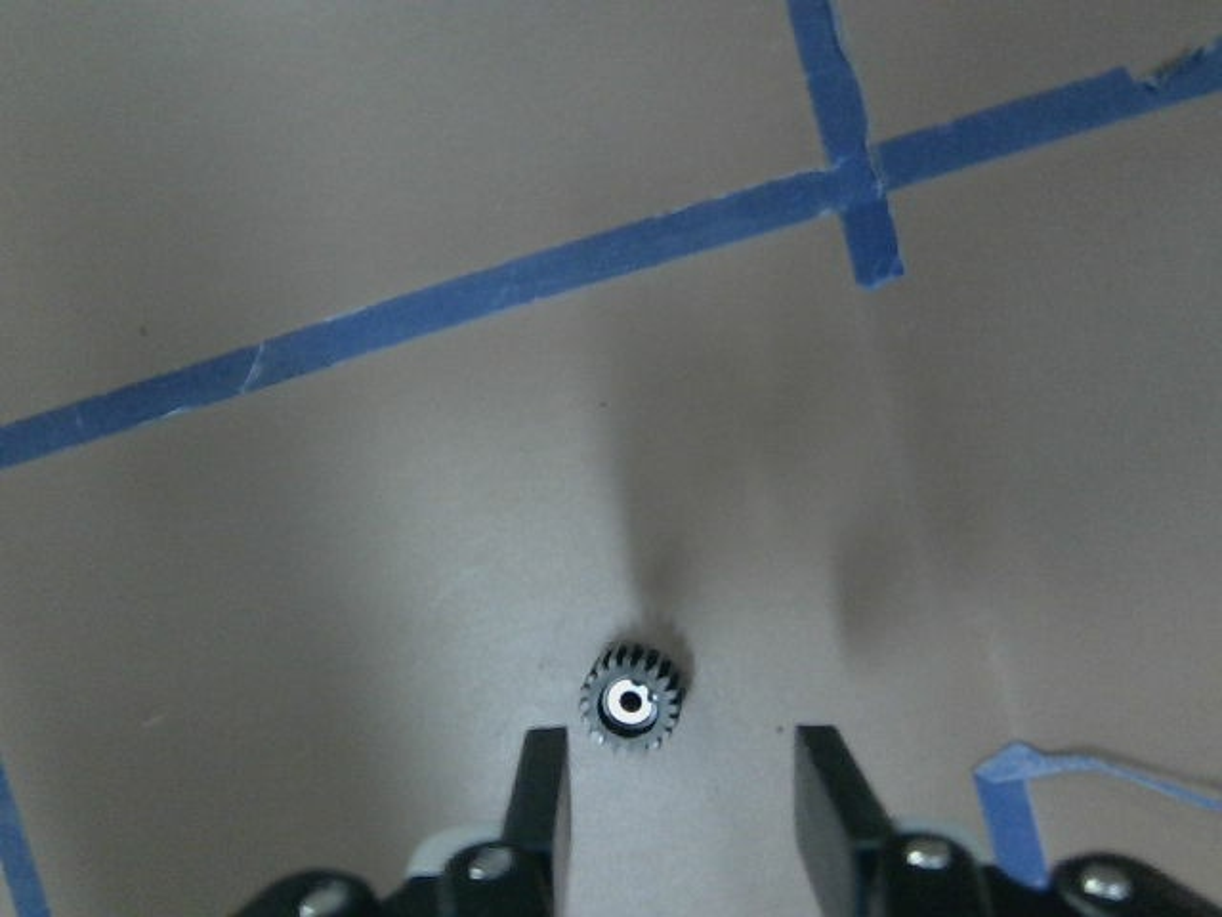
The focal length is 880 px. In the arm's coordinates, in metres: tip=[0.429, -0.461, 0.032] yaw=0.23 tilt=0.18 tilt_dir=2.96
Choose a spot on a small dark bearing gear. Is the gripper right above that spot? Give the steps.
Small dark bearing gear: pixel (634, 686)
Going straight down, the gripper lands at: (696, 721)
Error right in the image ≈ -0.012 m
Error up in the image ≈ 0.008 m
Image right, in the arm's axes = (cos(yaw), sin(yaw)) = (cos(0.23), sin(0.23)) = (0.974, 0.228)
Image up, in the arm's axes = (-sin(yaw), cos(yaw)) = (-0.228, 0.974)
Move = error right × image right + error up × image up = -0.012 × (0.974, 0.228) + 0.008 × (-0.228, 0.974) = (-0.014, 0.005) m
New position = tip + move = (0.429, -0.461) + (-0.014, 0.005) = (0.415, -0.456) m
Distance to move = √((-0.014)² + 0.005²) = 0.015 m
Lined up (within 0.02 m)? 0.015 < 0.02, so yes
